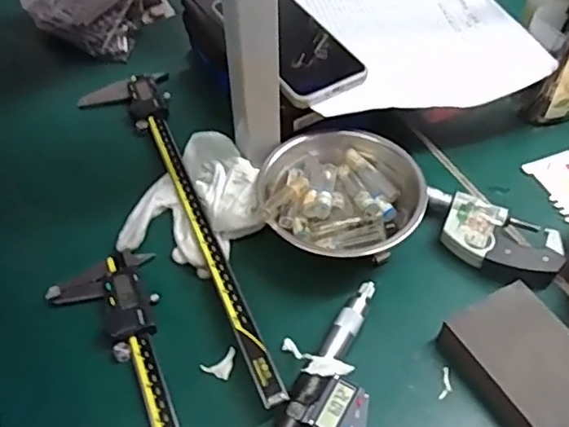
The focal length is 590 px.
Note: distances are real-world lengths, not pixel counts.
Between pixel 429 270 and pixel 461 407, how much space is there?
0.11 m

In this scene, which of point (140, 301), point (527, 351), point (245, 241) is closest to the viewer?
point (527, 351)

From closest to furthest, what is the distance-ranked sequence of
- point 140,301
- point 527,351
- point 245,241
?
point 527,351 < point 140,301 < point 245,241

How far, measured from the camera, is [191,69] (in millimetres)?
645

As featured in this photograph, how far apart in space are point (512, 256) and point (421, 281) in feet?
0.23

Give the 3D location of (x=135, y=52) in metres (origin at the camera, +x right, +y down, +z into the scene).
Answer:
(-0.169, -0.183, 0.673)

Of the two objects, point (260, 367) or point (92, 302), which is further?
point (92, 302)

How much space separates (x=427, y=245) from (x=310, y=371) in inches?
6.09

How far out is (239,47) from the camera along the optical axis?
0.41 meters

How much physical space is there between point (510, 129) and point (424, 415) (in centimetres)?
31.5

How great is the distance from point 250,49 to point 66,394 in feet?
0.92

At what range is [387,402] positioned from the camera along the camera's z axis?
1.298ft

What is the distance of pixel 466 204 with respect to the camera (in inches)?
18.80

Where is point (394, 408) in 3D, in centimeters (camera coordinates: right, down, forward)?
(7.3, 13.0, 39.3)

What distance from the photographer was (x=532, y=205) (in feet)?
1.68

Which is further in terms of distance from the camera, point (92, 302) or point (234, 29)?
point (92, 302)

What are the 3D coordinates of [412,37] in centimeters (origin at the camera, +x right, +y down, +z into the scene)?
(12.2, -16.8, 56.4)

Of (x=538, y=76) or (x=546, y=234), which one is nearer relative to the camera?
(x=546, y=234)

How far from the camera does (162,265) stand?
18.62 inches

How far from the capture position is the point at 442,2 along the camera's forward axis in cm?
60.1

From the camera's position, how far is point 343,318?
41.8cm

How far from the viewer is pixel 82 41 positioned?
2.119 ft

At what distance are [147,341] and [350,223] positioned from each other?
17.8cm
